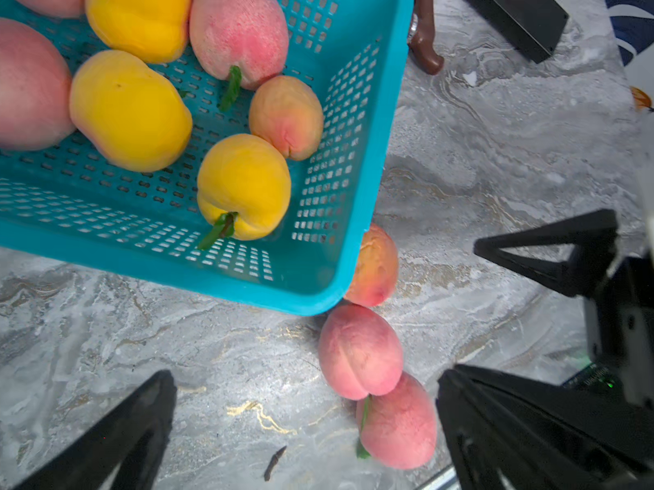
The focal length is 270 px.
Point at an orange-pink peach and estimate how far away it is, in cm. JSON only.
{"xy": [359, 349], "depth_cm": 22.3}
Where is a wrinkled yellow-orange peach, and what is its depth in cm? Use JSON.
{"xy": [286, 111], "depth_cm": 21.8}
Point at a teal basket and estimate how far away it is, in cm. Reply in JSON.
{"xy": [51, 203], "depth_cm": 19.6}
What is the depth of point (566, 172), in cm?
38.2
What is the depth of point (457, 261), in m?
0.332
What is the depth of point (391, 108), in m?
0.201
